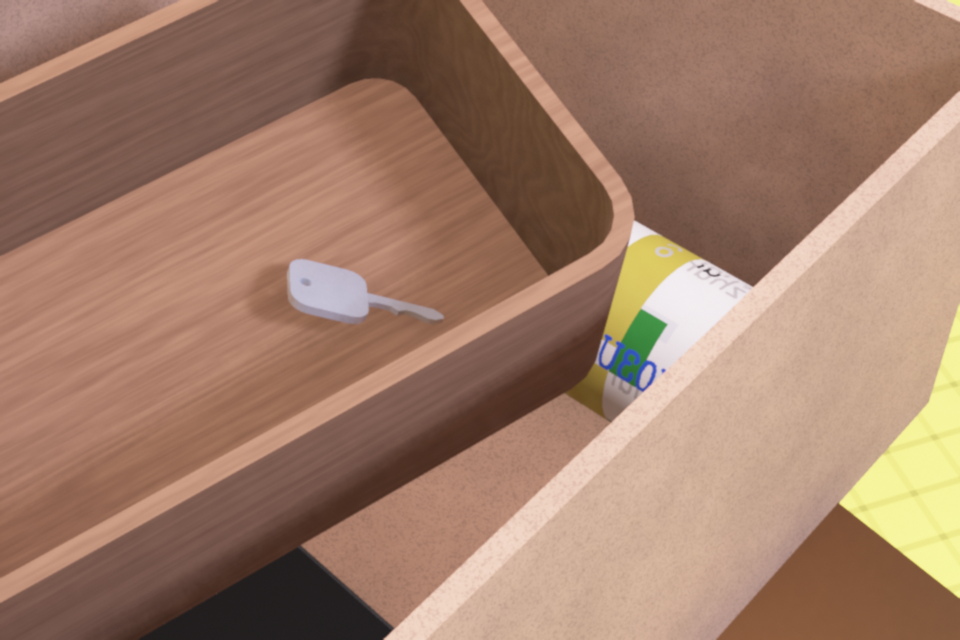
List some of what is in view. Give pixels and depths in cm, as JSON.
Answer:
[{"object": "key", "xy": [343, 295], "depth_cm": 55.9}]

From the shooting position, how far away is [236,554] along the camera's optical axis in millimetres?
512

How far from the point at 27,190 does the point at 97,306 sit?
43 millimetres

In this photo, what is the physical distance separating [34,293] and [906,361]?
295 mm

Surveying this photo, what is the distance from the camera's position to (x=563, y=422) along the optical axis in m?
0.67

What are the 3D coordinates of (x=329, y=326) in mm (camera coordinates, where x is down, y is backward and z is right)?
(2, -568, -48)

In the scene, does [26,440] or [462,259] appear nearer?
[26,440]

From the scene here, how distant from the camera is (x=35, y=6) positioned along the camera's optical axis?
62.7 cm

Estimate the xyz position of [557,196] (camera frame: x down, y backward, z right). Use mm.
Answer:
(-37, -543, 23)

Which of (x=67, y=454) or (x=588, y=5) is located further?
(x=588, y=5)

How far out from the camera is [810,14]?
0.60 metres

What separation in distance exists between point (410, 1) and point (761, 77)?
13.9 centimetres

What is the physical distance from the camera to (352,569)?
0.62 metres

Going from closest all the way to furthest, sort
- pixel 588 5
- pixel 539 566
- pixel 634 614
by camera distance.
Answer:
pixel 539 566, pixel 634 614, pixel 588 5

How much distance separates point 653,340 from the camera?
61.5cm

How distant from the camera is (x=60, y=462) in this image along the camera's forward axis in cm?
54.2

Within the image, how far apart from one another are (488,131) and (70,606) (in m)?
0.20

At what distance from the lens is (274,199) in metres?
0.59
